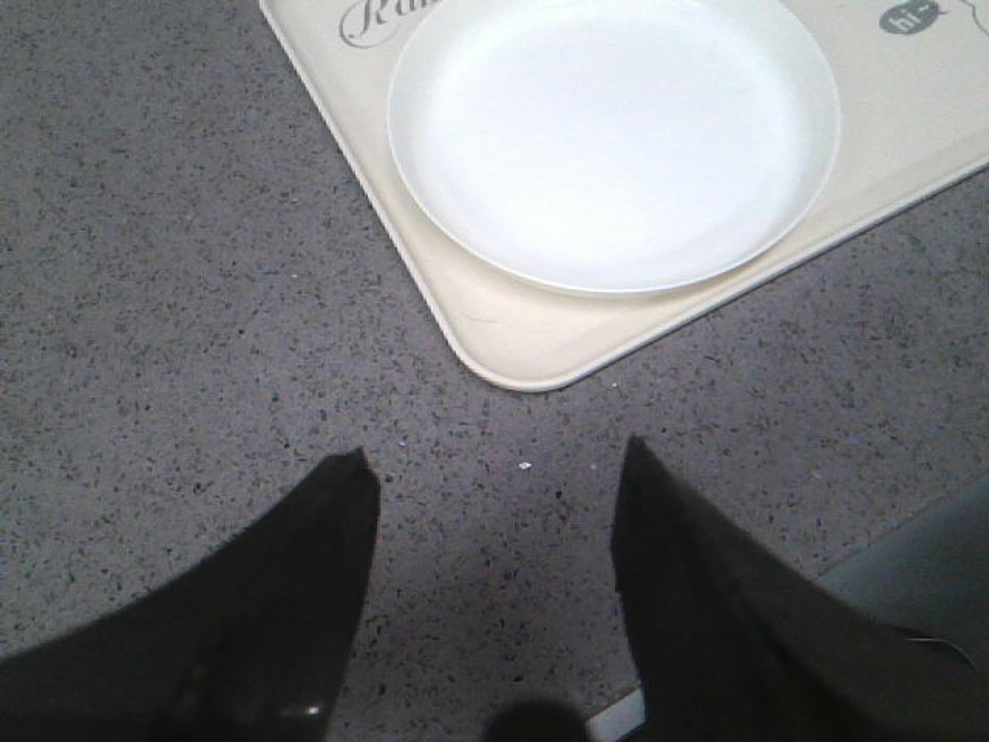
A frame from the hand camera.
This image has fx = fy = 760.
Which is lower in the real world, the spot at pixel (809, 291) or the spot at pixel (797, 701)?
the spot at pixel (809, 291)
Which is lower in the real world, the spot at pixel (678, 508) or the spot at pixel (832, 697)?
the spot at pixel (678, 508)
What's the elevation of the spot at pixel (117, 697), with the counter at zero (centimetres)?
19.6 cm
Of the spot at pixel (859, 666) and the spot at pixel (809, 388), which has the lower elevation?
the spot at pixel (809, 388)
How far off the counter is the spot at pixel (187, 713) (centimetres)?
19.2 cm
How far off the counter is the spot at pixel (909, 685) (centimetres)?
18.8 cm
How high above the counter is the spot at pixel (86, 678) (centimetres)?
19.4 cm
